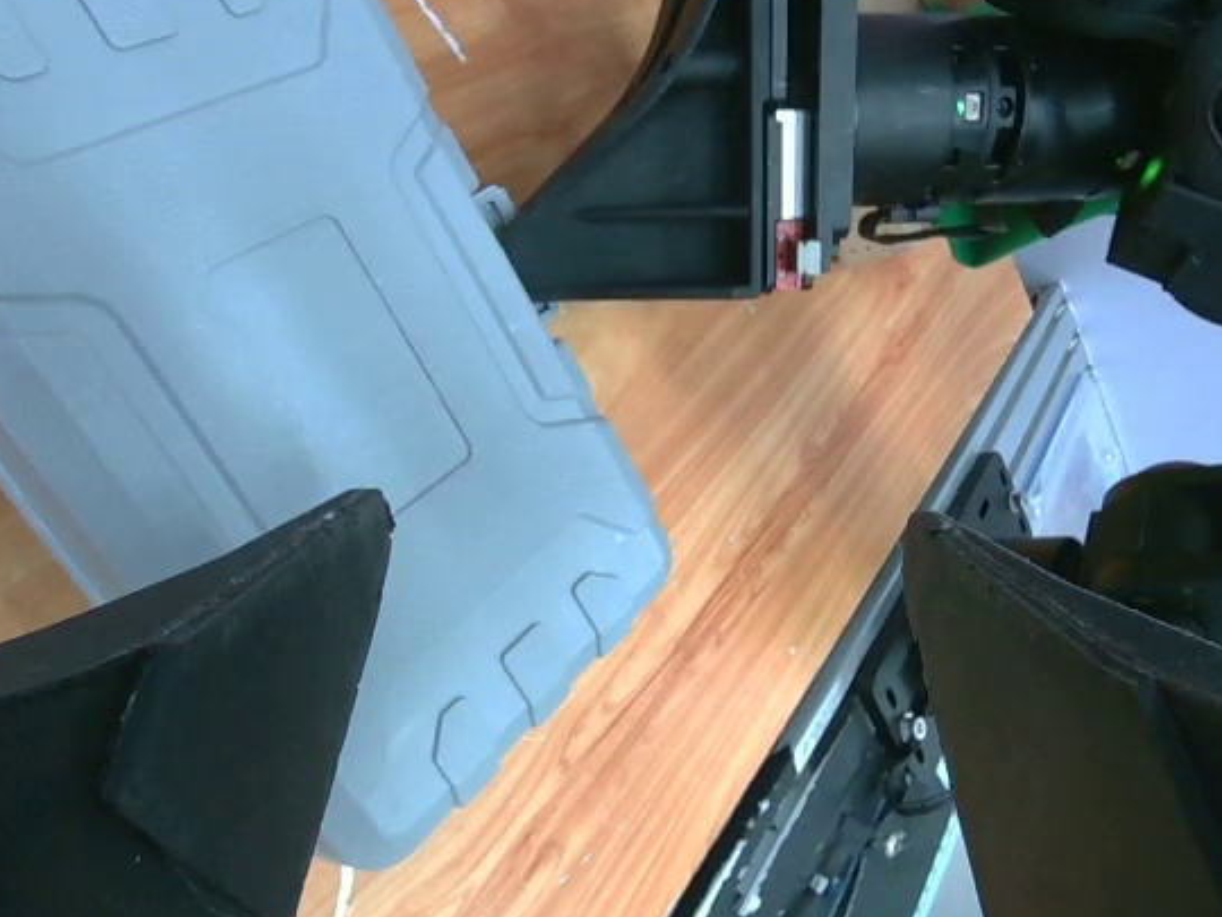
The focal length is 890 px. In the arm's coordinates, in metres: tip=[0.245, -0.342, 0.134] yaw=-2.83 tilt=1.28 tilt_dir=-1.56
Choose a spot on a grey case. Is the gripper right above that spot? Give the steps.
Grey case: at (216, 297)
Spot straight below the gripper: (418, 551)
Error right in the picture: about -0.052 m
Error up in the picture: about 0.045 m
Picture right, in the arm's axes = (cos(yaw), sin(yaw)) = (cos(-2.83), sin(-2.83)) = (-0.952, -0.307)
Picture up, in the arm's axes = (-sin(yaw), cos(yaw)) = (0.307, -0.952)
Move = error right * picture right + error up * picture up = -0.052 * (-0.952, -0.307) + 0.045 * (0.307, -0.952) = (0.063, -0.027) m
Target = tip + move = (0.245, -0.342) + (0.063, -0.027) = (0.308, -0.369) m
Length of the move = sqrt(0.063^2 + (-0.027)^2) = 0.069 m
Lined up (within 0.02 m)? 0.069 >= 0.02, so no
